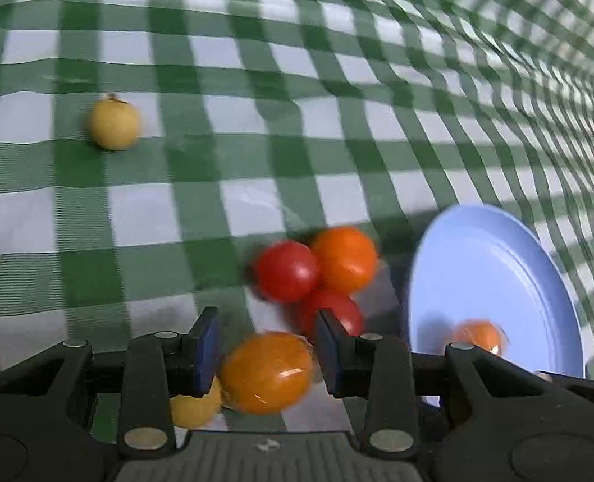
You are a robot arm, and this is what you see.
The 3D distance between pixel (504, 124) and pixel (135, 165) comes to 38.4cm.
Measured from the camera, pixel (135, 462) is 5.5cm away.
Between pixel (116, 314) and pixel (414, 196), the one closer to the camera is pixel (116, 314).
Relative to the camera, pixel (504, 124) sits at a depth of 40.5cm.
